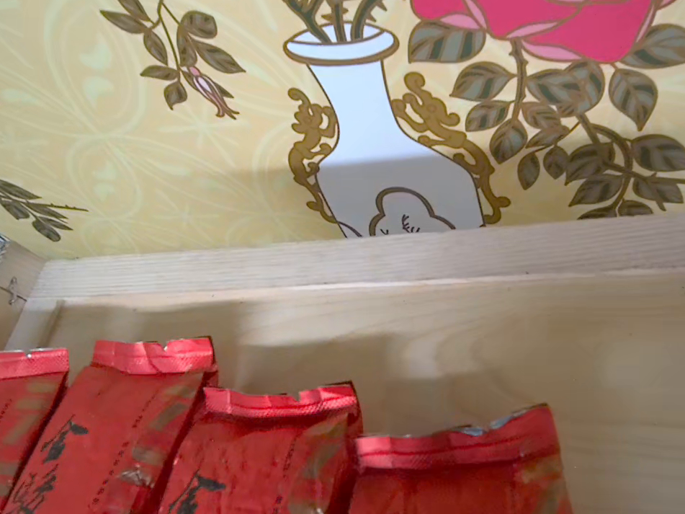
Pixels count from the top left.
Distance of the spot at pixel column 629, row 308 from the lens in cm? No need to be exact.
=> approximately 13 centimetres
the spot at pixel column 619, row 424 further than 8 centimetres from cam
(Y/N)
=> Y
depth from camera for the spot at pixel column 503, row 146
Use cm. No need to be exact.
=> approximately 31 centimetres
